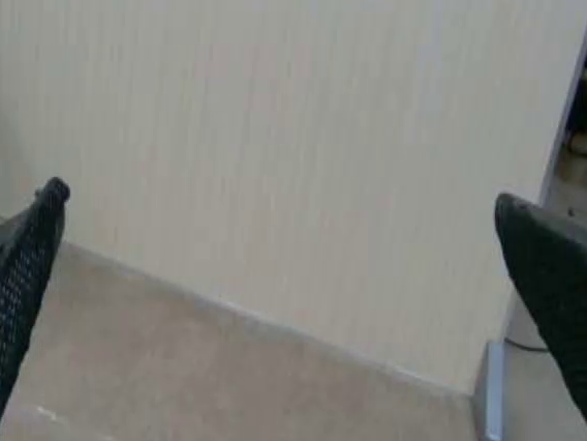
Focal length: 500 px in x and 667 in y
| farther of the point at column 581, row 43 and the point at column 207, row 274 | the point at column 207, row 274 |
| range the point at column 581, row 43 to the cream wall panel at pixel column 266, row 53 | 54.9 cm |
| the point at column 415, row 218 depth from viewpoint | 99.8 cm |
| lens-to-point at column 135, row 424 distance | 74.5 cm |
